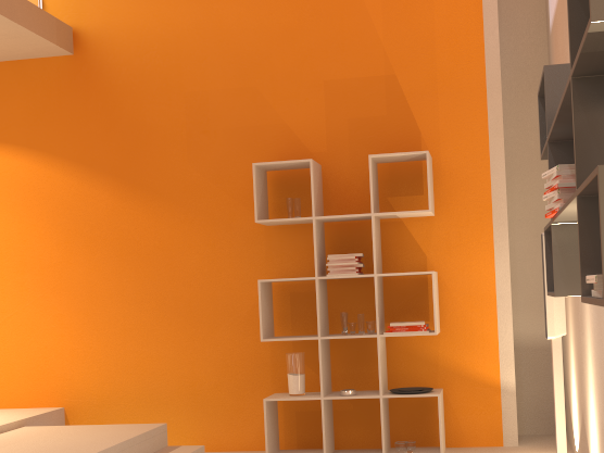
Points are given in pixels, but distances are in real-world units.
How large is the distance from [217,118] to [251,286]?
1.23m

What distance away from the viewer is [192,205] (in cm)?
700

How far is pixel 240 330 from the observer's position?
22.6 feet

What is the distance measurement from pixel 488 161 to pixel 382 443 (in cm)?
205

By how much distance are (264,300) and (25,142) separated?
2.25 metres

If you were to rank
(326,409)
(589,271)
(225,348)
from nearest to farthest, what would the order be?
(589,271) → (326,409) → (225,348)

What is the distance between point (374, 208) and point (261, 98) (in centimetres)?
124

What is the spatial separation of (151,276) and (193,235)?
0.44 meters

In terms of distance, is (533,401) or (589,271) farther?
(533,401)

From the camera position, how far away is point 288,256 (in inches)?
269

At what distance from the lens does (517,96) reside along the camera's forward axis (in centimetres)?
708

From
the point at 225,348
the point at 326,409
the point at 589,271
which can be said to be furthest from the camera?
the point at 225,348

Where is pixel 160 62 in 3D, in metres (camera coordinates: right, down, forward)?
(-1.03, -1.19, 7.11)

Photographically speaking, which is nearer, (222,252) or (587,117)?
(587,117)

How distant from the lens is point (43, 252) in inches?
284

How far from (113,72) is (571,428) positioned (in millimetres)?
4101

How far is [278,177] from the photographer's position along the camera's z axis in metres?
6.89

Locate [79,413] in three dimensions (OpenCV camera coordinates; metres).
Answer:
(-1.64, 1.38, 7.08)

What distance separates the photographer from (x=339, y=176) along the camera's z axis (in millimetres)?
6802

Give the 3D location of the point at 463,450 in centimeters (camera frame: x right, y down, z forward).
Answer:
(109, 151, 640)

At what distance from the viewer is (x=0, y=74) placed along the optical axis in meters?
7.36

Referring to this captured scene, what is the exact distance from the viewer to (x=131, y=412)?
700 cm

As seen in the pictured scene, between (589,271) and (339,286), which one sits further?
(339,286)
